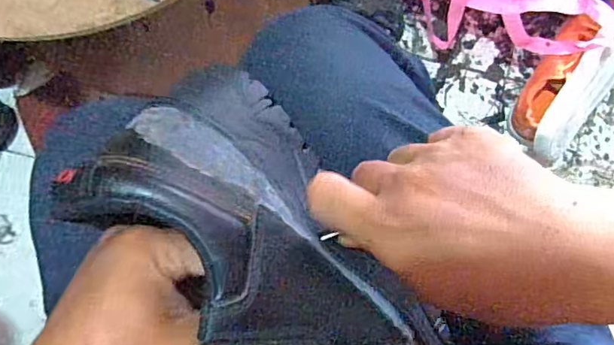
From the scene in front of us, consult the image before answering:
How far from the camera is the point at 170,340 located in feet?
0.899

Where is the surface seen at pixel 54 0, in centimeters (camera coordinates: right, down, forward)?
(-23.3, -16.6, 54.5)

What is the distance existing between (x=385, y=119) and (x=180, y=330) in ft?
0.521

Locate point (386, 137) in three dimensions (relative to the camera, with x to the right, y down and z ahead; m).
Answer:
(0.050, -0.022, 0.313)

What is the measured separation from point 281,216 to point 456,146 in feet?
0.330

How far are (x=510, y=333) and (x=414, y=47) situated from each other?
0.583 metres

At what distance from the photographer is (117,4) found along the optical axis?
1.759 ft

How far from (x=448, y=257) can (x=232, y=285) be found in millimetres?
108

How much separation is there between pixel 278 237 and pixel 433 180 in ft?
0.297

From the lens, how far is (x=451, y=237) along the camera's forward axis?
0.730 ft

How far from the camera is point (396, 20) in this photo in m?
0.838

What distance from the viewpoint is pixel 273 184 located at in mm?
286

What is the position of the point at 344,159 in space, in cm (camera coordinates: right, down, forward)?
(2.5, -0.8, 31.5)

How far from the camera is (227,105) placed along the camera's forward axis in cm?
29.3

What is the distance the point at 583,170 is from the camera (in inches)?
31.23

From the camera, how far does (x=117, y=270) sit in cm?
26.9

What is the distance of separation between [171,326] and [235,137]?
3.90 inches

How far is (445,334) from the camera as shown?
322mm
